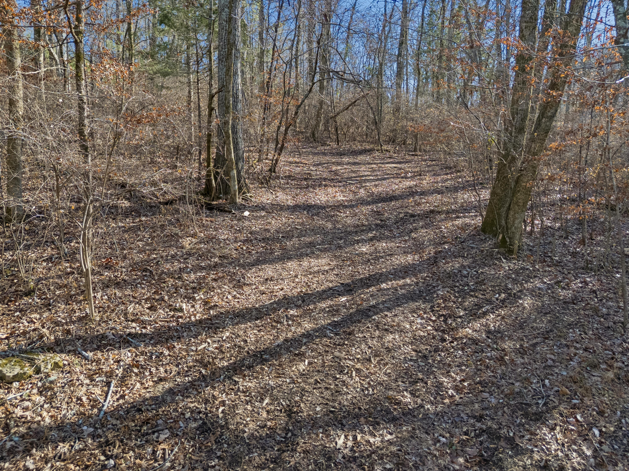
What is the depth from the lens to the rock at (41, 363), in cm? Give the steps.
Opposite edges: (27, 359), (62, 360)
Actual size parallel to the image plane ≈ 33.0 cm
Apparent size = √((62 - 27)² + (360 - 359)²) = 35 px
Focal length ≈ 440 px
Distance = focal length × actual size / apparent size = 440 × 33.0 / 35 = 414.9 cm
